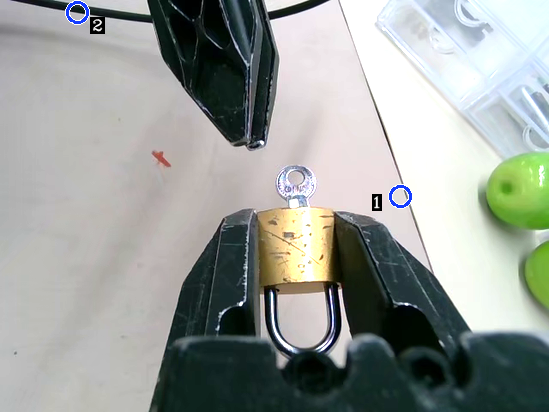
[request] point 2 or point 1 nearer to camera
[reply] Point 2.
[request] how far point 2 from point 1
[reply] About 11.6 inches.
